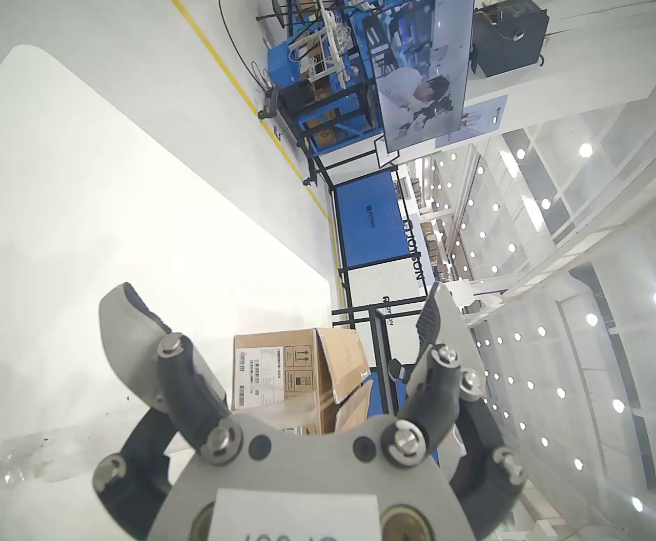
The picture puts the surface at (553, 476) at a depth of 3.88 metres.
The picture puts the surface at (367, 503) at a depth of 0.05 metres.
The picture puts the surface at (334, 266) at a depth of 3.53 metres.
